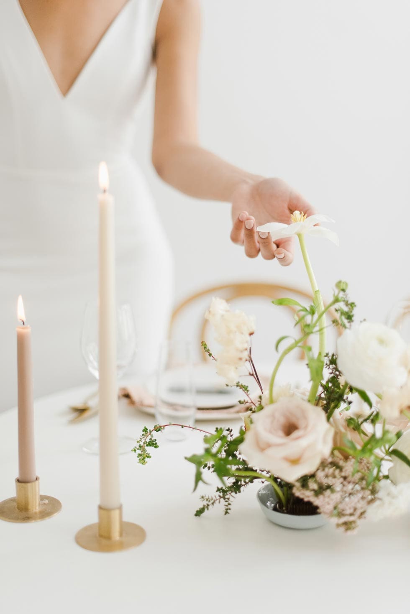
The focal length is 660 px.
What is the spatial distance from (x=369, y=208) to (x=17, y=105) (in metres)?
2.05

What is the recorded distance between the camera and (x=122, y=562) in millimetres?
671

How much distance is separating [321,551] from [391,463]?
270 mm

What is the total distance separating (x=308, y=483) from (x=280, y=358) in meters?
0.12

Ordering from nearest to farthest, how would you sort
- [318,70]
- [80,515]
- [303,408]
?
[303,408] → [80,515] → [318,70]

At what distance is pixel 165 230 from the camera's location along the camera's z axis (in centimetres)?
324

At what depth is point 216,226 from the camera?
3234 millimetres

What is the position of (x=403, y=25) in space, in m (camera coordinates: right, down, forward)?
(0.93, -1.33, 3.12)

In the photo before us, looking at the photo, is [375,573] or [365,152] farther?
[365,152]

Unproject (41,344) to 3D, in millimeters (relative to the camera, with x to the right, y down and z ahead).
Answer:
(-434, 98, 1759)

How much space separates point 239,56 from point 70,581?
2880 millimetres

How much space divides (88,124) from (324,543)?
1315mm

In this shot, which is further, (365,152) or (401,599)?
(365,152)

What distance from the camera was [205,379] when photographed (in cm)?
130

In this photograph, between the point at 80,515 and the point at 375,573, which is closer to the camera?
the point at 375,573

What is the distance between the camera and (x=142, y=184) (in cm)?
191

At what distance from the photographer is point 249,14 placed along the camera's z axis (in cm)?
307

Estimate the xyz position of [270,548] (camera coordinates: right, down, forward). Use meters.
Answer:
(0.07, 0.26, 0.70)

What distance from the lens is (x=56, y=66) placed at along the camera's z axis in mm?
1666

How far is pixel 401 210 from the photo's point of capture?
129 inches

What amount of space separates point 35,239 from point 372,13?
7.22 feet

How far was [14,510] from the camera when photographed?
2.55 ft

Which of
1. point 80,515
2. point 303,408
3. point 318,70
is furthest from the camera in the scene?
point 318,70
